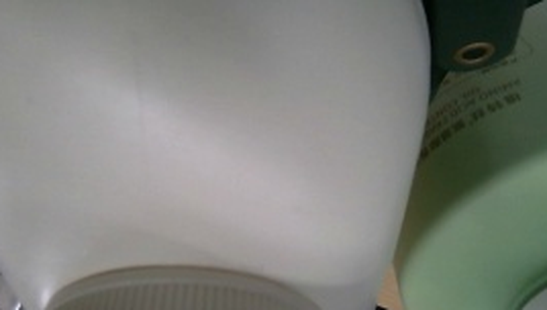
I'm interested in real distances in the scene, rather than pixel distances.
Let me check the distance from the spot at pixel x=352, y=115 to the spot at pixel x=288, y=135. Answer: 1.0 cm.
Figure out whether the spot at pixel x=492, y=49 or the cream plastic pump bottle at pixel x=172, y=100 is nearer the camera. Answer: The cream plastic pump bottle at pixel x=172, y=100.
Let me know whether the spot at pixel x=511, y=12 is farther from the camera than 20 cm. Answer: No.
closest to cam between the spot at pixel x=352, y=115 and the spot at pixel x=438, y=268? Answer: The spot at pixel x=352, y=115.
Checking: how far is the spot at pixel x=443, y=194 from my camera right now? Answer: 9.3 cm.
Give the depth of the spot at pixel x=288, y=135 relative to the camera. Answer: 6.0 cm.
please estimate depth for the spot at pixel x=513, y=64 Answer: 10.2 cm.
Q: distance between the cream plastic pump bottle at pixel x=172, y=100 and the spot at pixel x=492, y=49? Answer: 5.9 cm.
